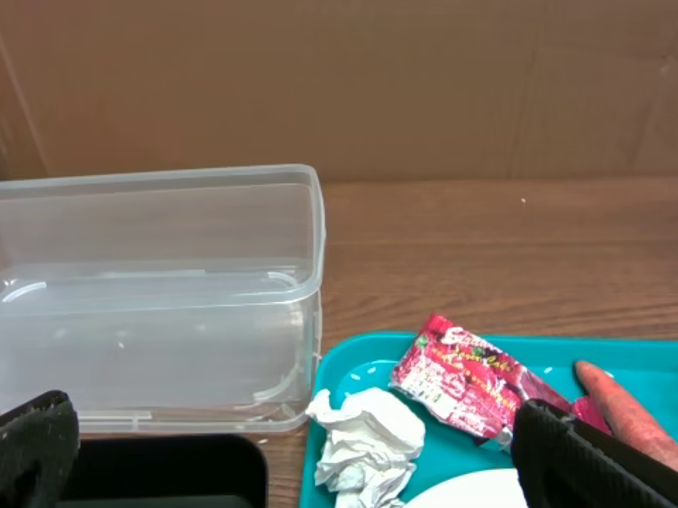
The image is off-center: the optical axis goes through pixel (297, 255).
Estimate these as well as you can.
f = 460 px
Find x, y, z, in mm, such that the white tissue is at the fingertip point plus (x, y, z) along the camera axes x forward, y left, z up.
(150, -43, -60)

what's the x/y/z offset of the orange carrot from the fingertips in mm? camera axes: x forward, y left, z up
(153, -187, -61)

Tell me the x, y, z offset in mm from the gripper's fingertips to the crinkled red snack wrapper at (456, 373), along camera axes x forward, y left, z up.
(196, -103, -41)

